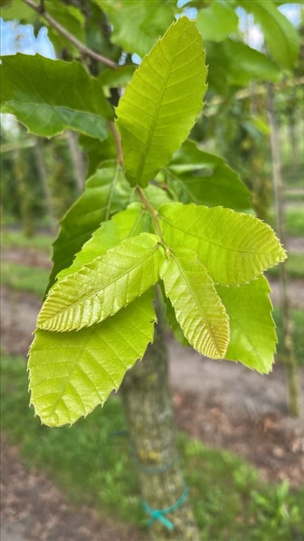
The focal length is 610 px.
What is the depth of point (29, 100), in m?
0.466
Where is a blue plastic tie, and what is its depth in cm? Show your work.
Location: (165, 511)
Opposite edges: (148, 522), (187, 496)
Apparent size = sqrt((187 - 148)^2 + (522 - 496)^2) = 47 px
Physical size: about 6.7 cm
Depth = focal length * physical size / apparent size = 610 * 6.7 / 47 = 87.0 cm
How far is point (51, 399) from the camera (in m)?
0.365
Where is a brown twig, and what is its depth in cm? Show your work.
Location: (117, 142)
Opposite edges: (112, 122), (122, 164)
Apparent size = sqrt((122 - 112)^2 + (164 - 122)^2) = 43 px
Physical size: about 3.6 cm
Depth = focal length * physical size / apparent size = 610 * 3.6 / 43 = 51.1 cm
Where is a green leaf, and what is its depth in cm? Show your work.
Location: (161, 101)
Opposite edges: (131, 184), (191, 21)
Apparent size = sqrt((191 - 131)^2 + (184 - 21)^2) = 174 px
Physical size: about 11.4 cm
Depth = focal length * physical size / apparent size = 610 * 11.4 / 174 = 40.0 cm
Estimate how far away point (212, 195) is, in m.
0.507
